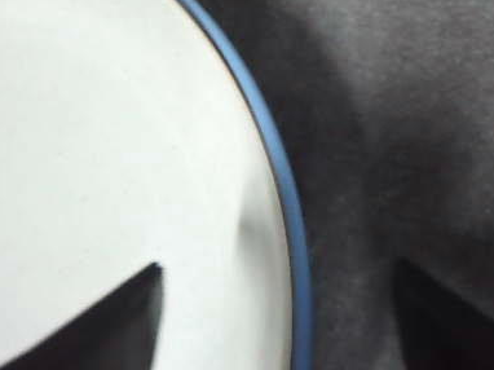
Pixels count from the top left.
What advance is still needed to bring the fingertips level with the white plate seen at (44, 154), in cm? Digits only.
5.3
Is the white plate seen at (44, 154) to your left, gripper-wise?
yes
